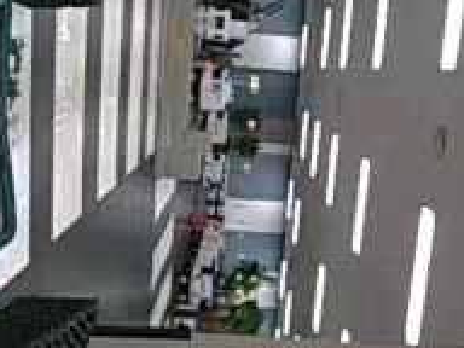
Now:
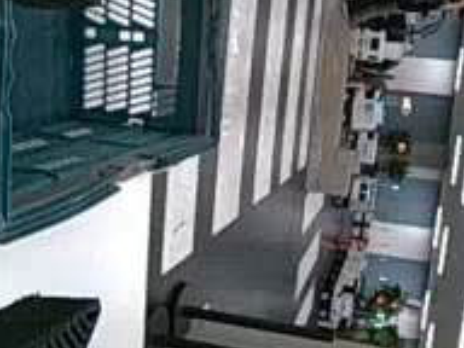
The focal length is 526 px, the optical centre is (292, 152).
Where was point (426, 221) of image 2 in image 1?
[279, 194]
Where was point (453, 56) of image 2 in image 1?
[297, 34]
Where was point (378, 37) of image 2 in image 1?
[222, 16]
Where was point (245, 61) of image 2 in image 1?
[78, 50]
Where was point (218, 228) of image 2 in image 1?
[58, 232]
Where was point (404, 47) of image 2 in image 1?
[249, 25]
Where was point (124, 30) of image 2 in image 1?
out of view
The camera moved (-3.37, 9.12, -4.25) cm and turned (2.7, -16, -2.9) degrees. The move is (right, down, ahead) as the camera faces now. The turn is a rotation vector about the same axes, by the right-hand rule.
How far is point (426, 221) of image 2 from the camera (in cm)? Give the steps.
Same point in image 1: (279, 194)
Lens distortion: small
Corrected for the turn = (279, 194) rotated by (-2.7, 16, 2.9) degrees = (426, 224)
Shift in y = 224 - 221 = 3 px, too small to triangulate
Depth ≈ 1341.2 cm
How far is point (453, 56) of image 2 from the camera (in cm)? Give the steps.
Same point in image 1: (297, 34)
Lens distortion: small
Corrected for the turn = (297, 34) rotated by (-2.7, 16, 2.9) degrees = (453, 60)
Shift in y = 60 - 56 = 4 px, too small to triangulate
Depth ≈ 1320.5 cm
